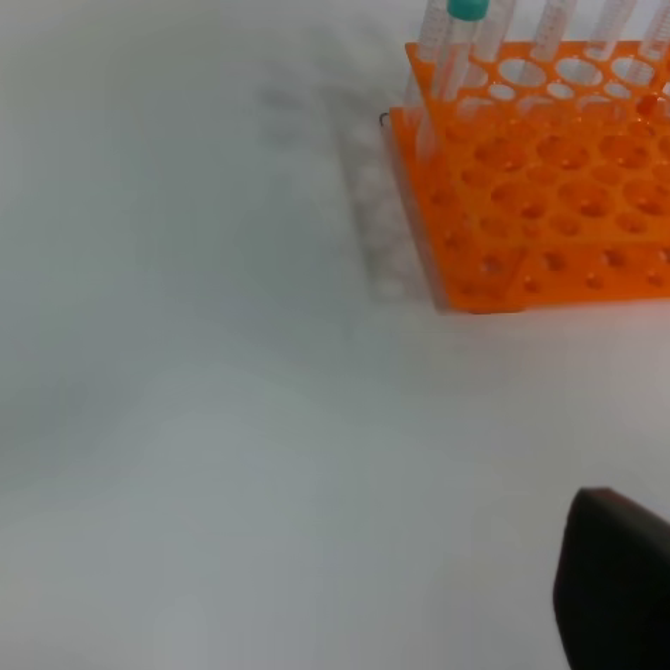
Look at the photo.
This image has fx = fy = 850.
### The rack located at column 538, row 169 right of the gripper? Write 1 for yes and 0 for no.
1

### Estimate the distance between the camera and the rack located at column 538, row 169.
390 mm.

